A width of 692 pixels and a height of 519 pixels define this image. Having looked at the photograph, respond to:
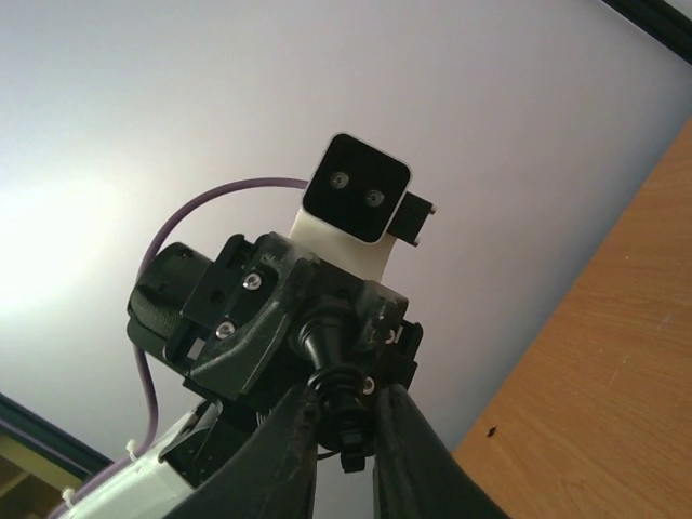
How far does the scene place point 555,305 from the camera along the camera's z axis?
2.119ft

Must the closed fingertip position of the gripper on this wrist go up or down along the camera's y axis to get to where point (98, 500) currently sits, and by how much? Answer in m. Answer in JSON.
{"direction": "down", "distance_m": 0.156}

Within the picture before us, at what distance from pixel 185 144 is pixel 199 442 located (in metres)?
0.47

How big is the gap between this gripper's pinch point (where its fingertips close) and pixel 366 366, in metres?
0.01

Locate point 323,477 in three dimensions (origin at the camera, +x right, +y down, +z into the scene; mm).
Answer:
(-34, 342, 655)

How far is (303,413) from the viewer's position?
2.98 inches

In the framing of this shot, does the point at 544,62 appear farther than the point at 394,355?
Yes

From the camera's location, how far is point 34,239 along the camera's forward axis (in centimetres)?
61.9

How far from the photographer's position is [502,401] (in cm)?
57.1

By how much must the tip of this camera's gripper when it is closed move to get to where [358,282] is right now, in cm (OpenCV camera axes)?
(0.4, -2.2, 8.4)

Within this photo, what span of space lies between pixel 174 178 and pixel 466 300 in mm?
471

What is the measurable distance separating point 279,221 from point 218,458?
1.293 feet

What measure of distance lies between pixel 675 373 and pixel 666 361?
0.02 m

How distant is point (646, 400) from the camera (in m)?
0.38

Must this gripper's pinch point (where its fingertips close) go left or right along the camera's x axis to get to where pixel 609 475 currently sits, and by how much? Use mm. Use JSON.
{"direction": "right", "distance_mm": 228}

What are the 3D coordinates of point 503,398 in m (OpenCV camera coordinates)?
(0.215, 0.192, 0.574)

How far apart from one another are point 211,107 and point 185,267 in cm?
44.2

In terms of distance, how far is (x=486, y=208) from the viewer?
637 millimetres

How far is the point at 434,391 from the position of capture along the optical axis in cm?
65.0

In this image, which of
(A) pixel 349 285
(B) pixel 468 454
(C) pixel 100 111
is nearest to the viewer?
(A) pixel 349 285

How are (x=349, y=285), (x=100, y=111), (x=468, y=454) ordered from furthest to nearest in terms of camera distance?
(x=100, y=111), (x=468, y=454), (x=349, y=285)

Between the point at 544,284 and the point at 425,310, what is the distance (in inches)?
7.35

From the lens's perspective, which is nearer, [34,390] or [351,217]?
[351,217]

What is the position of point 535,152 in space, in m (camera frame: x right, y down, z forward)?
(0.287, -0.158, 0.635)

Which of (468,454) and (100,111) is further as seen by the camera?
(100,111)

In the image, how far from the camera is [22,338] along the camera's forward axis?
0.63m

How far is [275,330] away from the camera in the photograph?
0.366ft
